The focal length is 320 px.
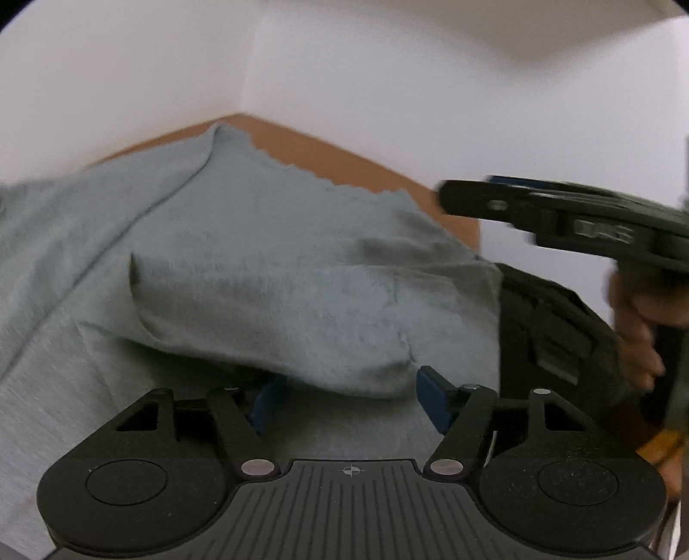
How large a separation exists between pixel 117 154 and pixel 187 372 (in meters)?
0.306

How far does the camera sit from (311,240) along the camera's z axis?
0.766 ft

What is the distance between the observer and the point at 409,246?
10.08 inches

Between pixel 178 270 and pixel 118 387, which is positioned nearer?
pixel 118 387

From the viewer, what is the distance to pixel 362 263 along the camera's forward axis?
22.9 centimetres

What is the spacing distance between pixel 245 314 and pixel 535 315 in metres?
0.410

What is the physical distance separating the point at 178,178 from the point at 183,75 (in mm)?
184

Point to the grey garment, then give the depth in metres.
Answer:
[267,301], 0.172 metres

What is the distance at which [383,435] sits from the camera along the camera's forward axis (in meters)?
0.137

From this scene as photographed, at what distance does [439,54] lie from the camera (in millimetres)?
310

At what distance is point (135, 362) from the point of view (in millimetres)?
116

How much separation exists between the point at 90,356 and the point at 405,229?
0.259 m

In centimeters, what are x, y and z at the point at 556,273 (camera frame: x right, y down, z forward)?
(32.5, -2.6, 43.1)

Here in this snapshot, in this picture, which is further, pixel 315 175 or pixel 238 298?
pixel 315 175

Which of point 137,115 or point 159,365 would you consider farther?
point 137,115

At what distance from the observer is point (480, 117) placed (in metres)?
0.346

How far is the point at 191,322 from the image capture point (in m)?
0.141

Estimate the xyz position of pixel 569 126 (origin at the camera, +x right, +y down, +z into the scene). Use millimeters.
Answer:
(286, -215, 306)
